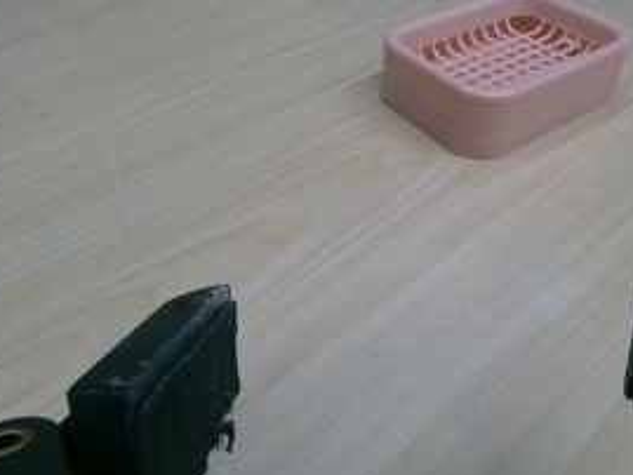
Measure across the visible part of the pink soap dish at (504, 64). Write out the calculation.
Physical size ≈ 12.7 cm
Opposite edges: (384, 78), (617, 78)
Size in pixels = 617 - 384 = 233 px
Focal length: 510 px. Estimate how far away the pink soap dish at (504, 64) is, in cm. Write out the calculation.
Depth = focal length × physical size / size in pixels = 510 × 12.7 / 233 = 27.8 cm
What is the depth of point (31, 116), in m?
0.263
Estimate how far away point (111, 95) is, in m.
0.278
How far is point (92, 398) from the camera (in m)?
0.060
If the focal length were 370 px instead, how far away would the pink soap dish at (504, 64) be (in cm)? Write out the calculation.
Depth = focal length × physical size / size in pixels = 370 × 12.7 / 233 = 20.2 cm
